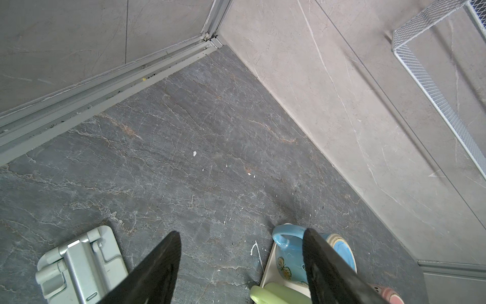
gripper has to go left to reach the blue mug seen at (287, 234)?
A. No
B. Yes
A.
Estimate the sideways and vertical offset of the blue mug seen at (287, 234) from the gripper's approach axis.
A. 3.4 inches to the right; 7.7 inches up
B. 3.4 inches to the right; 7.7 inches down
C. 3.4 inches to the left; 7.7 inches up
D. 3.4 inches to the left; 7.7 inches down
B.
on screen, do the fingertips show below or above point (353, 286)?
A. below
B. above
B.
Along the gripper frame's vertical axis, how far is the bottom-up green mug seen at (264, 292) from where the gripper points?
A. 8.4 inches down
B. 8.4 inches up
A.
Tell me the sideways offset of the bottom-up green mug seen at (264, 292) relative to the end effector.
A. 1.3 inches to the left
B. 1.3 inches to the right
B.
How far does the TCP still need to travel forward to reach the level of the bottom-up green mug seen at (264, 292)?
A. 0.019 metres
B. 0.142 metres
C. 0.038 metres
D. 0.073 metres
D.
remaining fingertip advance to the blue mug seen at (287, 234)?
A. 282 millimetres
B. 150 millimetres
B.
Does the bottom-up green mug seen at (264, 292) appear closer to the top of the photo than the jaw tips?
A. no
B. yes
A.
